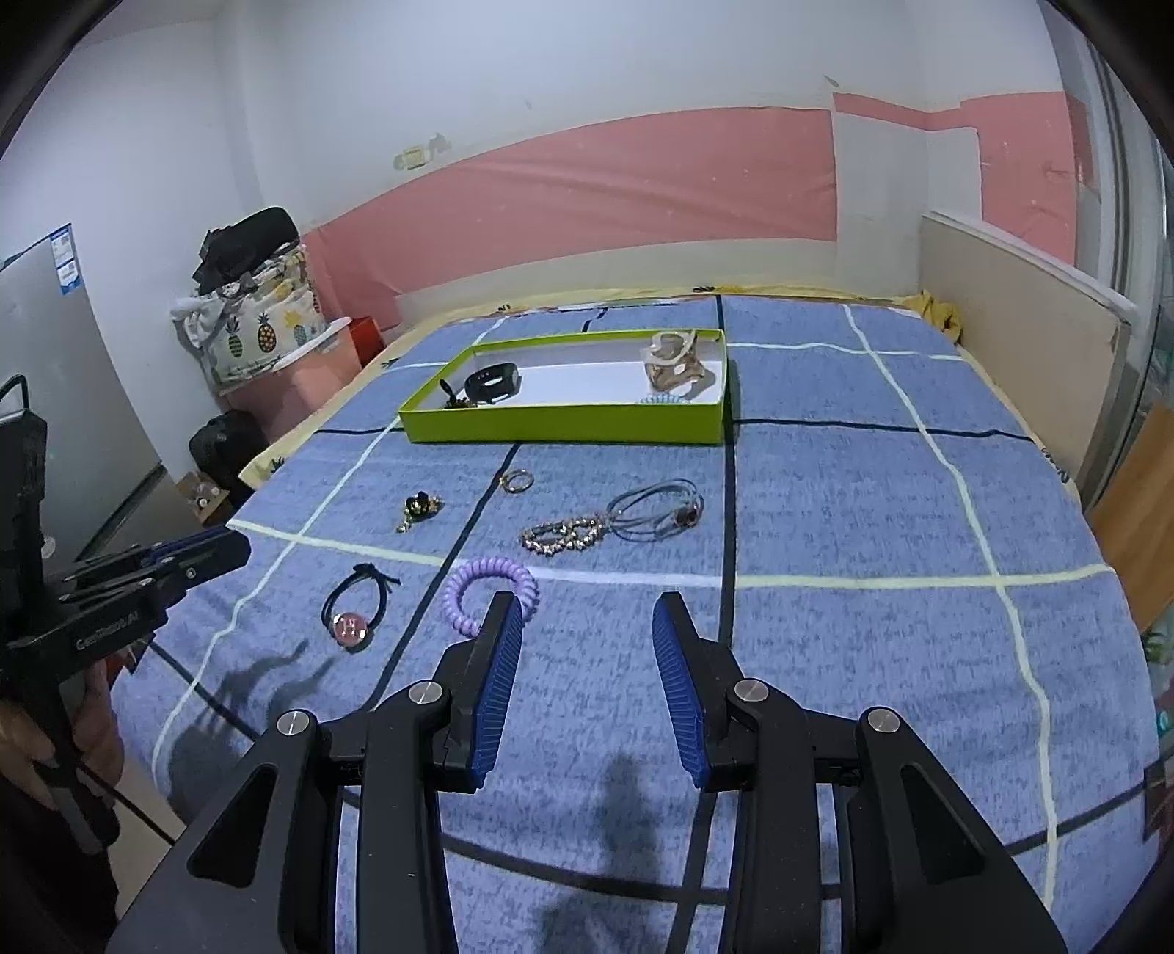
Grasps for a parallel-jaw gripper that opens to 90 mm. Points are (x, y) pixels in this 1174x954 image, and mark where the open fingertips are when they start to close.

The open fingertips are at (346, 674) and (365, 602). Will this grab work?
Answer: Yes

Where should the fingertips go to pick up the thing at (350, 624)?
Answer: [[332, 659], [382, 612]]

